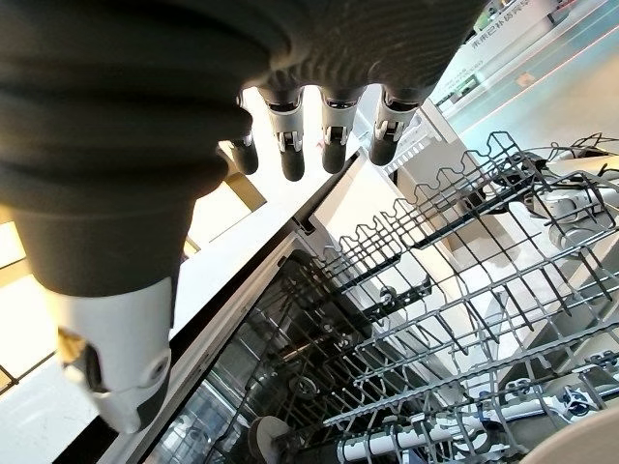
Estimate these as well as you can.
Q: Would you say the point at column 397, row 112 is behind the point at column 280, row 23, depth-wise, from the camera's view? Write 1 for yes and 0 for no.
A: 1
Q: Would you say the point at column 37, row 107 is behind the point at column 353, row 347, depth-wise, from the camera's view? Write 1 for yes and 0 for no.
A: 0
Q: Would you say the point at column 246, row 285 is behind the point at column 214, row 172, depth-wise, from the camera's view? Write 1 for yes and 0 for no.
A: 1
Q: camera to the point at column 431, row 238 distance pls
Use a full sentence.
A: In camera coordinates, the point at column 431, row 238 has a depth of 484 mm.
Q: I want to know how far the point at column 214, row 172 is from the point at column 353, row 347. Use a full sentence.
A: Measured point to point, the point at column 214, row 172 and the point at column 353, row 347 are 518 mm apart.
Q: Please estimate how far the point at column 397, row 112 lies from the point at column 37, row 107. Use a full sentence.
A: The distance separating the point at column 397, row 112 and the point at column 37, row 107 is roughly 128 mm.
